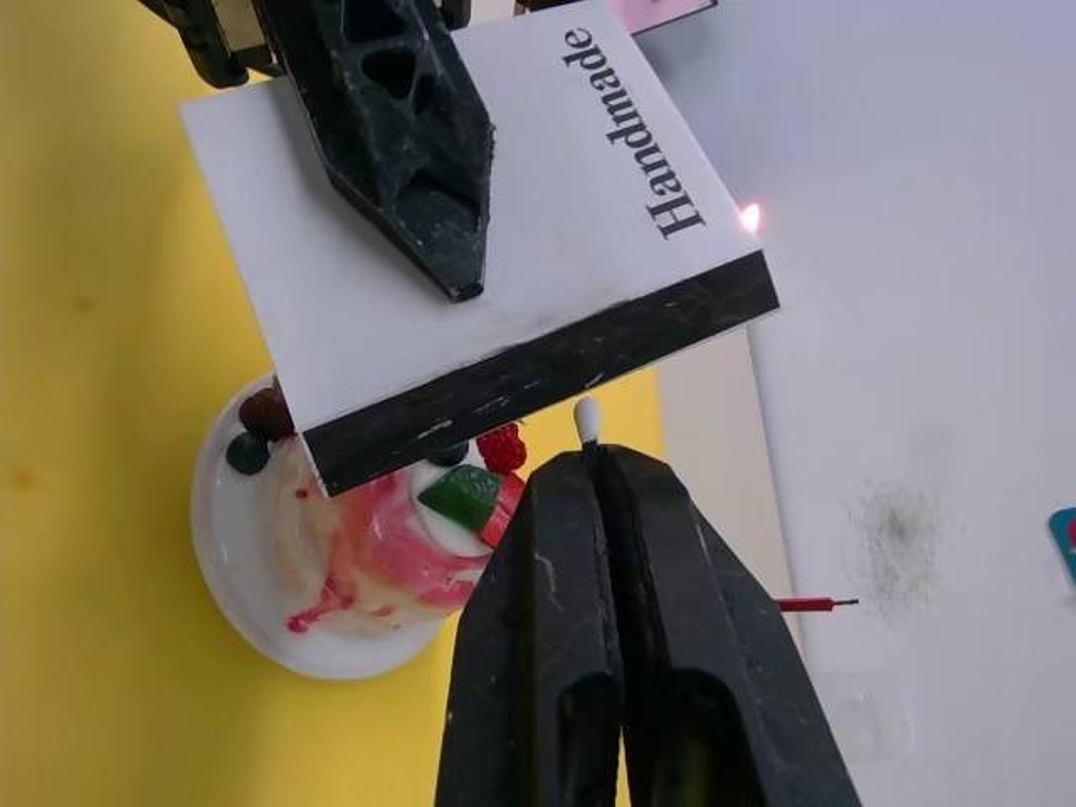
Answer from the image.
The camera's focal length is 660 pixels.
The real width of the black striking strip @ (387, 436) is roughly 11 mm.
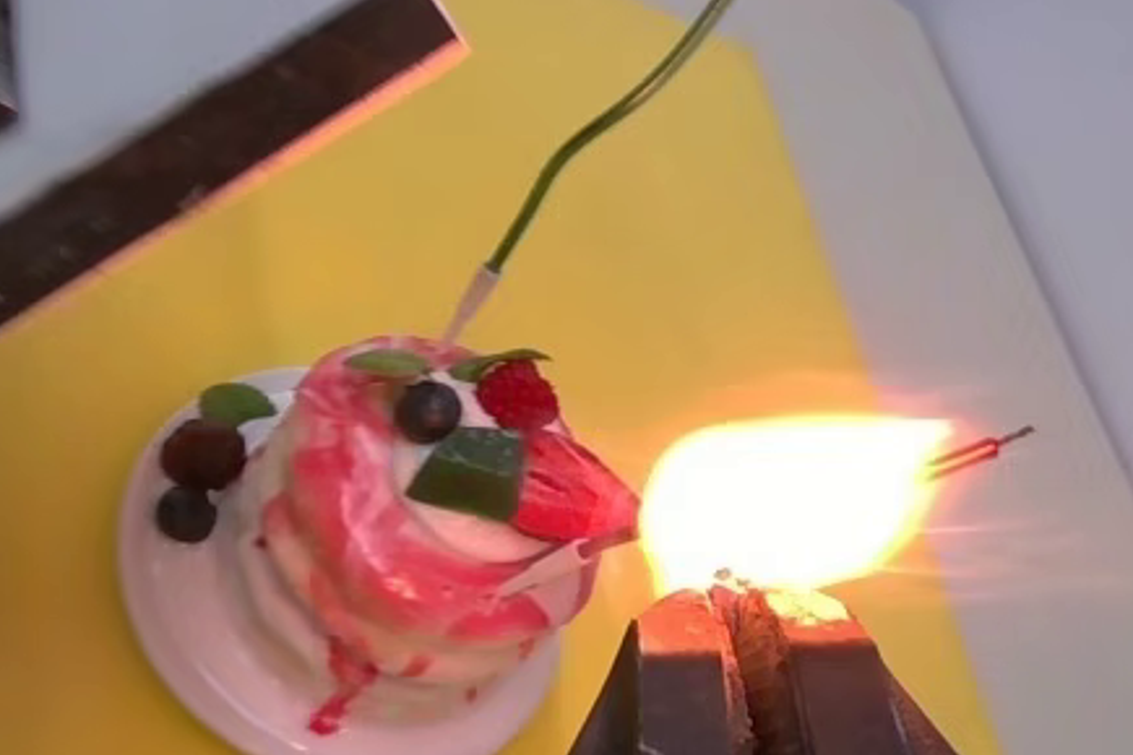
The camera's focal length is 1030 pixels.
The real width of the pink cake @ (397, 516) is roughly 88 mm.
